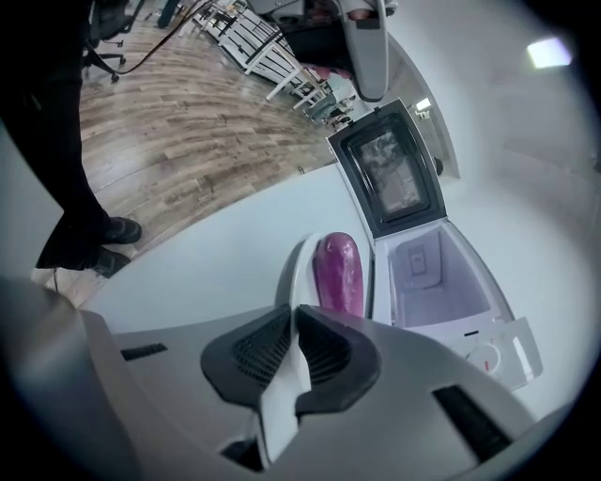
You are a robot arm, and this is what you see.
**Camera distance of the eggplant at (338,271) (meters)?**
0.128 meters.

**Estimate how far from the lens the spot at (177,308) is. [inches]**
2.2 inches.

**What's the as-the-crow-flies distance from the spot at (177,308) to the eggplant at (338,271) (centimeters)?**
12.4 centimeters.

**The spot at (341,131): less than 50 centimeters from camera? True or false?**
True.

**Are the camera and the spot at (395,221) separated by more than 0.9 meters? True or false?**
False.

